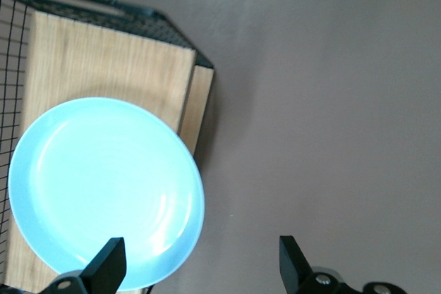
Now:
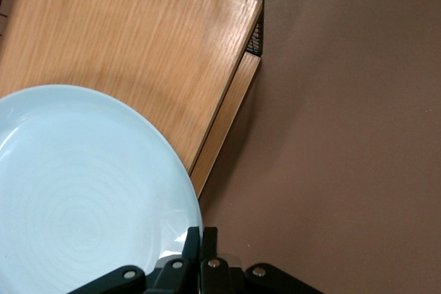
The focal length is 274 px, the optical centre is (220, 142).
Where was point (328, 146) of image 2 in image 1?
[278, 128]
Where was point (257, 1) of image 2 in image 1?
[191, 51]
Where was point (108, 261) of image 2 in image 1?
[126, 237]
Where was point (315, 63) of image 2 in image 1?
[257, 65]
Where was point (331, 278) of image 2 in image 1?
[299, 228]
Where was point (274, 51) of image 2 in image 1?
[224, 61]
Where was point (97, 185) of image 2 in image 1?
[108, 188]
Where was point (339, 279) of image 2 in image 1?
[305, 228]
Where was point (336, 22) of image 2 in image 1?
[268, 30]
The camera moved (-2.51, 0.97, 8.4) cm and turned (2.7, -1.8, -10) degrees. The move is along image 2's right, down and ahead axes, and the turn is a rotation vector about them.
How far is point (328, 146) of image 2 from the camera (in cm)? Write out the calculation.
Same point in image 1: (278, 128)
Lens distortion: small
With the camera's turn undone = (278, 128) rotated by (-2.7, 1.8, 10) degrees = (287, 152)
Shift in x = 287 - 328 = -41 px
Pixels from centre = 287 - 220 = 67 px
Depth = (focal length × move right - pixels from centre × move ahead) / shift = (274 × (-2.51) - 67 × 8.4) / (-41) = (-687.74 - 562.8) / (-41) = -1250.54 / (-41) = 30.5 cm
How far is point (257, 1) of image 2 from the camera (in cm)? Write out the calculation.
Same point in image 1: (191, 51)
Lens distortion: small
With the camera's turn undone = (191, 51) rotated by (-2.7, 1.8, 10) degrees = (215, 62)
Shift in y = 62 - 1 = 61 px
Pixels from centre = 62 - 142 = -80 px
Depth = (focal length × move down - pixels from centre × move ahead) / shift = (274 × 0.97 - (-80) × 8.4) / 61 = (265.78 - (-672)) / 61 = 937.78 / 61 = 15.4 cm
